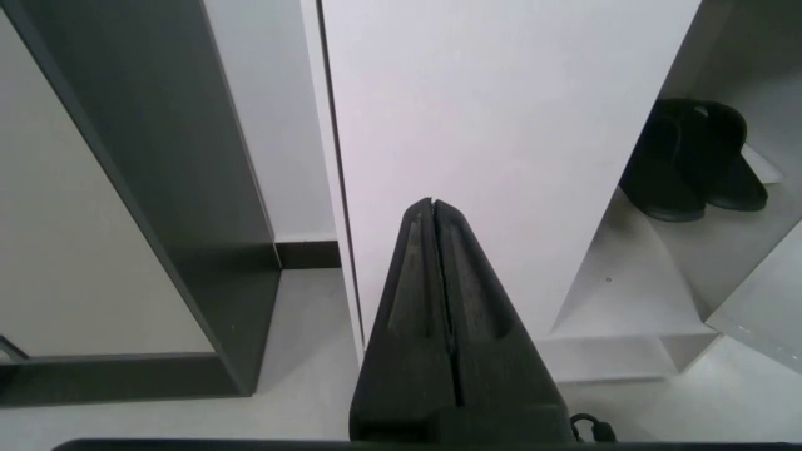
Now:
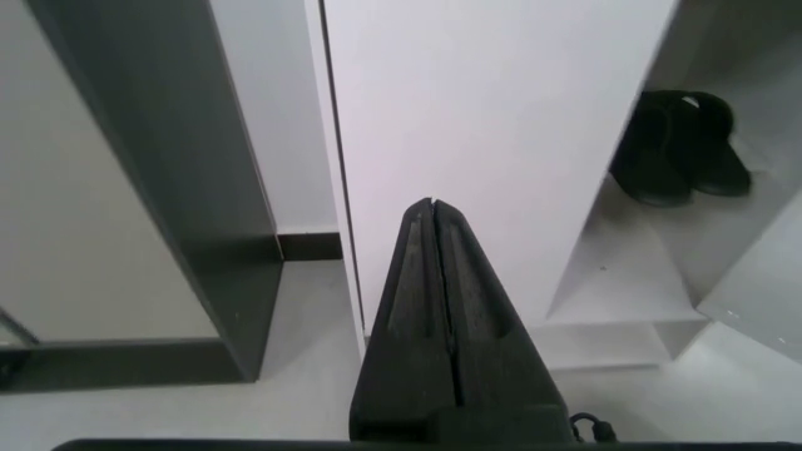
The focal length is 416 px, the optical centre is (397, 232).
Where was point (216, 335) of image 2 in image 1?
[211, 349]
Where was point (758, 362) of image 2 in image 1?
[767, 375]
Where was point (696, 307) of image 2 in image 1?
[704, 321]
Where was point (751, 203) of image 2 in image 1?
[763, 216]
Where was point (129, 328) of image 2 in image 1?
[121, 343]
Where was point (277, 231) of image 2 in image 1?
[275, 239]
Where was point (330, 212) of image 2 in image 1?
[328, 220]
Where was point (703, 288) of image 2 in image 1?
[713, 302]
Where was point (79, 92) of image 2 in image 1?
[64, 104]
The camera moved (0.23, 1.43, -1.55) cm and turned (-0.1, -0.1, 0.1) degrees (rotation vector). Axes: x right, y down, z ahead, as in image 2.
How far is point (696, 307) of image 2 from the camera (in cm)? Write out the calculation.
In image 1: (704, 321)
Lens distortion: small
Without the rotation = (704, 321) rotated by (0.1, 0.1, -0.1) degrees = (705, 320)
Disparity in y = 320 - 307 = 13 px
Pixels from centre = 320 - 232 = 88 px
Depth = (focal length · move down - pixels from centre · move ahead) / disparity = (416 · 1.43 - 88 · (-1.55)) / 13 = (594.88 - (-136.4)) / 13 = 731.28 / 13 = 56.3 cm
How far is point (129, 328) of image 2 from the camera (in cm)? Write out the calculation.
In image 1: (121, 343)
Lens distortion: small
Without the rotation = (121, 343) rotated by (0.1, 0.1, -0.1) degrees = (122, 343)
Disparity in y = 343 - 328 = 15 px
Pixels from centre = 343 - 232 = 111 px
Depth = (focal length · move down - pixels from centre · move ahead) / disparity = (416 · 1.43 - 111 · (-1.55)) / 15 = (594.88 - (-172.05)) / 15 = 766.93 / 15 = 51.1 cm
